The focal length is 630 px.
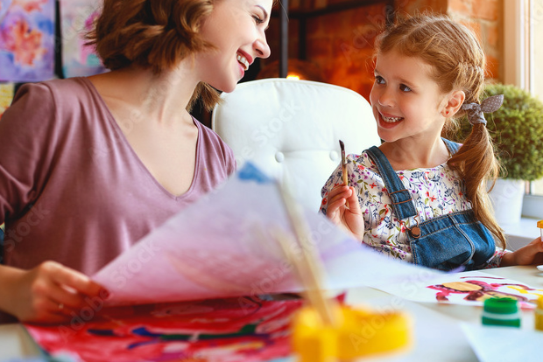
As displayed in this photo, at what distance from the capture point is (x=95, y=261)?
986 millimetres

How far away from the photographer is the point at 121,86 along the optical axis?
43.4 inches

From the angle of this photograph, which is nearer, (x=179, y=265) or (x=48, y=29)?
(x=179, y=265)

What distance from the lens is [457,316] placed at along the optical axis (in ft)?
2.36

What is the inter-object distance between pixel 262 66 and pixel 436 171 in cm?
118

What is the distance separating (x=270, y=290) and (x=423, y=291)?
9.9 inches

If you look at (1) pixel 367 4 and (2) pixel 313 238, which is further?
(1) pixel 367 4

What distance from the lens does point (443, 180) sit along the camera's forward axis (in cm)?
148

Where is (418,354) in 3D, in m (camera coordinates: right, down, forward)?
(0.14, 0.16, 0.58)

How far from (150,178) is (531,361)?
0.66 m

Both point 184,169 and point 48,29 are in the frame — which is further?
point 48,29

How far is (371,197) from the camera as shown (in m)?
1.41

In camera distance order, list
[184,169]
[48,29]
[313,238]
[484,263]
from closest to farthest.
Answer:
[313,238], [184,169], [484,263], [48,29]

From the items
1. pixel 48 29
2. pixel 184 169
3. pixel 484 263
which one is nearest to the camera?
pixel 184 169

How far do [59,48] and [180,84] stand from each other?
147cm

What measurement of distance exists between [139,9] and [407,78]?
2.15 ft

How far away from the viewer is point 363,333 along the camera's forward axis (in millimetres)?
310

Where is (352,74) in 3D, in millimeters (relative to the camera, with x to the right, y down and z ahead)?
(334, -439, 2556)

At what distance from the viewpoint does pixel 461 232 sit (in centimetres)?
139

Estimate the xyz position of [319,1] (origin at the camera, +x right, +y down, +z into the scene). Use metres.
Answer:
(0.20, -0.75, 2.60)

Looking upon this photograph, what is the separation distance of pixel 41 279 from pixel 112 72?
542 millimetres

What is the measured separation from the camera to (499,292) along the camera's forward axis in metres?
0.83

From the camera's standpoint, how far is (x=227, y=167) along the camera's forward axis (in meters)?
1.20
